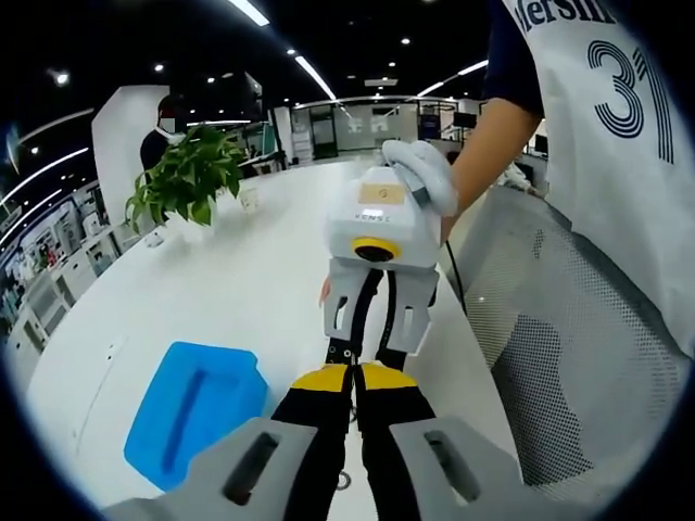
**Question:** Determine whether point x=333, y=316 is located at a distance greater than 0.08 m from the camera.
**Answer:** yes

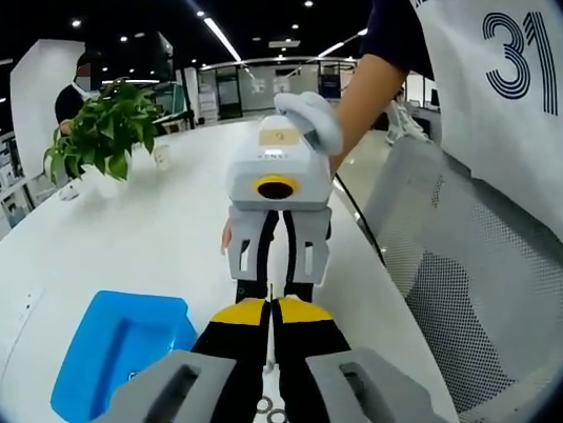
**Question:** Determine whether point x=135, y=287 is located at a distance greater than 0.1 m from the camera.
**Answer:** yes

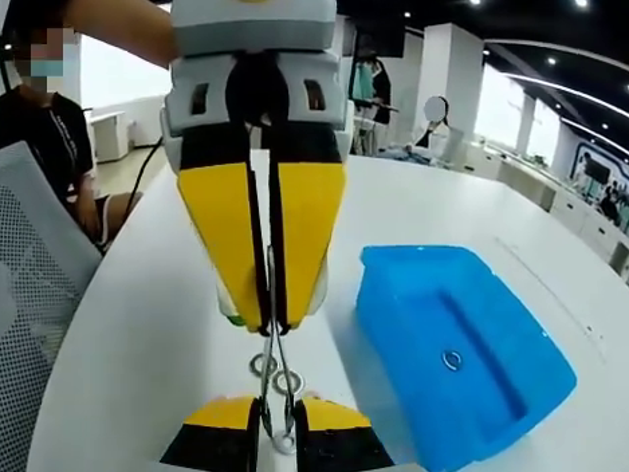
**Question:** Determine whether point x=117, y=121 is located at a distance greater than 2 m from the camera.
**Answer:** yes

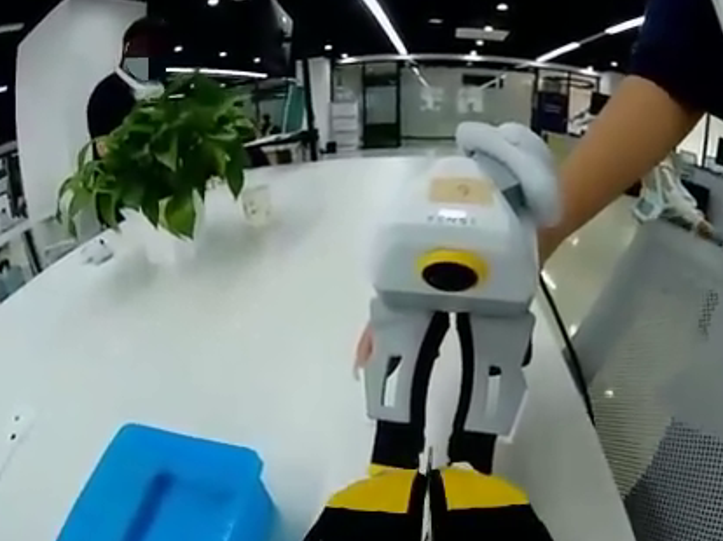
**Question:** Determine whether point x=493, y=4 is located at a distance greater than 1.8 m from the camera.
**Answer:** yes

